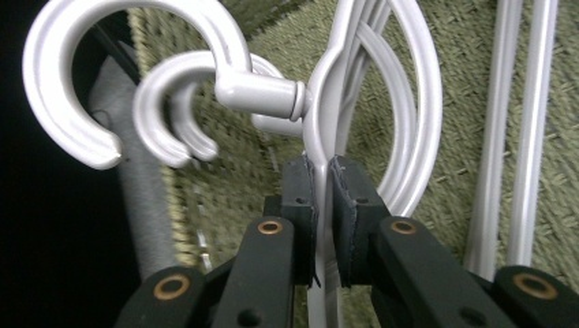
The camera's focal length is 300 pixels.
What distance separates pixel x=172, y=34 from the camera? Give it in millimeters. It's 187 mm away.
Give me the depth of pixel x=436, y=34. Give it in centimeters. Looks like 20.7 cm.
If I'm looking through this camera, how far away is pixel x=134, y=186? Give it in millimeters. Roughly 1135 mm.
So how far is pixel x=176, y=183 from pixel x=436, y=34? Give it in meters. The distance is about 0.197 m.
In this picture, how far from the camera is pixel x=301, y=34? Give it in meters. Pixel x=301, y=34 sits about 0.249 m away.
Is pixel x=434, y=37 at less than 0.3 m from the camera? Yep.
